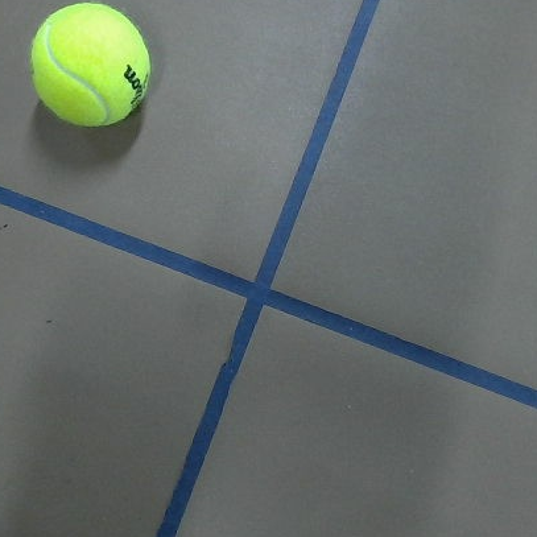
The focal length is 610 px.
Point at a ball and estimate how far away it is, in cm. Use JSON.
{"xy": [91, 65], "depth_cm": 32.3}
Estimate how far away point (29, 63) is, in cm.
38.6
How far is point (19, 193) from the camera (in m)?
0.37
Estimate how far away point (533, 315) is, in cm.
36.3
